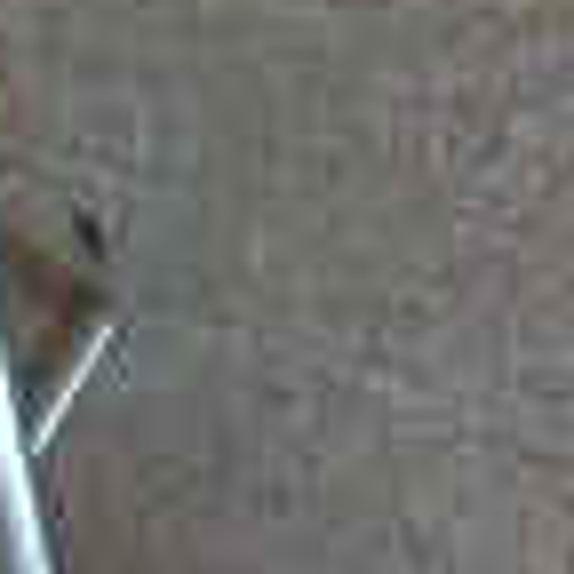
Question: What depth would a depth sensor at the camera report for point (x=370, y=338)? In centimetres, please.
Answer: 16.0

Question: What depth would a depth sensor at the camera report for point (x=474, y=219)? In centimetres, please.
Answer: 14.2

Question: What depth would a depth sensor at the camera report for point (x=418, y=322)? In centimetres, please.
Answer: 15.4

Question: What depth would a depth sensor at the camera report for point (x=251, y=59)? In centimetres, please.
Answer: 14.3

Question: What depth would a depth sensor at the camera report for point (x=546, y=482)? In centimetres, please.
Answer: 15.9

